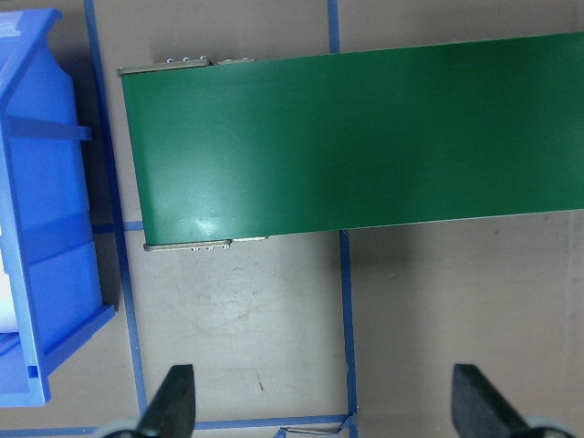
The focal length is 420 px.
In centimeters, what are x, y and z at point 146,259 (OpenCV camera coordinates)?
(-16.0, 4.2, 45.8)

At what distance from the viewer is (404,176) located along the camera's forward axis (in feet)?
1.213

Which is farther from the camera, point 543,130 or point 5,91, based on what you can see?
point 543,130

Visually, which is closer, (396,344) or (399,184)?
(399,184)

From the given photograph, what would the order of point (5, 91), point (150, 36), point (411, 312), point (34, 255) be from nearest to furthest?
point (5, 91) → point (34, 255) → point (150, 36) → point (411, 312)

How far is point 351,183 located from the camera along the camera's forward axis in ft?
1.219

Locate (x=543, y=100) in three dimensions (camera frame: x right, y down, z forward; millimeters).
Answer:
(212, -102, 360)

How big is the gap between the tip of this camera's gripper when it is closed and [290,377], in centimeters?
34.0

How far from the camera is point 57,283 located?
377mm

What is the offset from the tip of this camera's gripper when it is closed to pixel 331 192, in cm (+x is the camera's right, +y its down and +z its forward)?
(2.0, -8.2, 21.3)

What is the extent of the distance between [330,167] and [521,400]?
353 millimetres

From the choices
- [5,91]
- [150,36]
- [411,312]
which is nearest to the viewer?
[5,91]

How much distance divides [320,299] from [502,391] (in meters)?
0.232

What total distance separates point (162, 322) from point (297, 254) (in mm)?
168

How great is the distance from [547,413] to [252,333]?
348 mm

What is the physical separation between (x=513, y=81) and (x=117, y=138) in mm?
379

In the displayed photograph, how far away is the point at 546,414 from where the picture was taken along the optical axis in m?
0.480

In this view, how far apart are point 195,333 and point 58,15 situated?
0.341 meters

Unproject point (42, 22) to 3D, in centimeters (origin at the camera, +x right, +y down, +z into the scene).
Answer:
(-21.7, -17.1, 36.2)

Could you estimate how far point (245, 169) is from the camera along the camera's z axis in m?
0.372

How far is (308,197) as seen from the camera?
374 millimetres

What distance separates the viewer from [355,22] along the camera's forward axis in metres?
0.416

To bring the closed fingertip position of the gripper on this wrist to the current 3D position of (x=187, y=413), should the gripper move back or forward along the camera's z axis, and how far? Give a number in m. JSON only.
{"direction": "back", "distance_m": 0.024}

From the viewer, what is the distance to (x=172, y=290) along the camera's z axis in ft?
1.521

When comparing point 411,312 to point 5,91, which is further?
point 411,312

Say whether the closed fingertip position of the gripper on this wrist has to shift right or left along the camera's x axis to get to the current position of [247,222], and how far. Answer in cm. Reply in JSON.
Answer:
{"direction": "left", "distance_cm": 5.4}

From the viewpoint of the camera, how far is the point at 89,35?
422 millimetres
